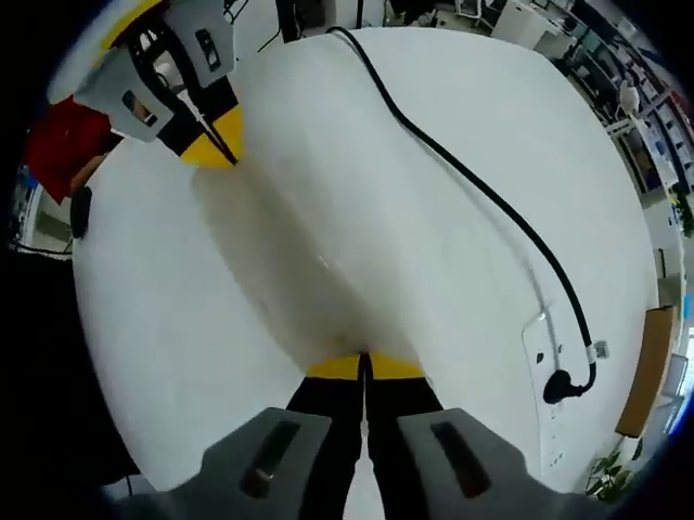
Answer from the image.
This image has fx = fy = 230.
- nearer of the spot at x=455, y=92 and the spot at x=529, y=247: The spot at x=529, y=247.
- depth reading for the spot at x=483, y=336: 6 inches.
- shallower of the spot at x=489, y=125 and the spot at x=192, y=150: The spot at x=192, y=150.
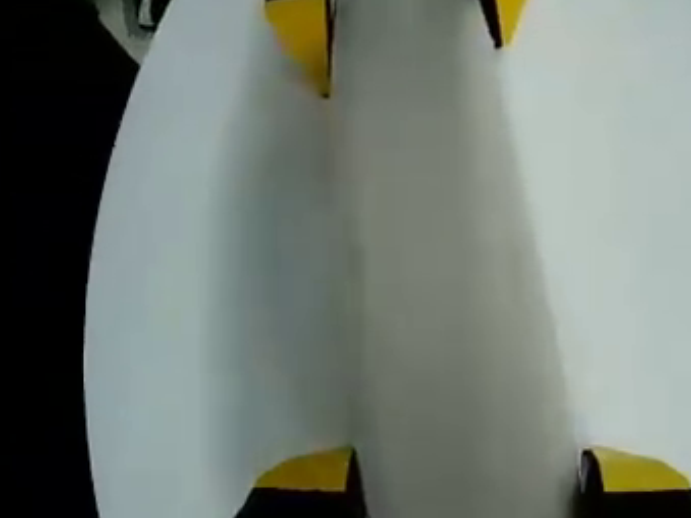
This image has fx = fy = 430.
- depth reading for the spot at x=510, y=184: 4 inches.
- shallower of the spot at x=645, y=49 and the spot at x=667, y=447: The spot at x=667, y=447.
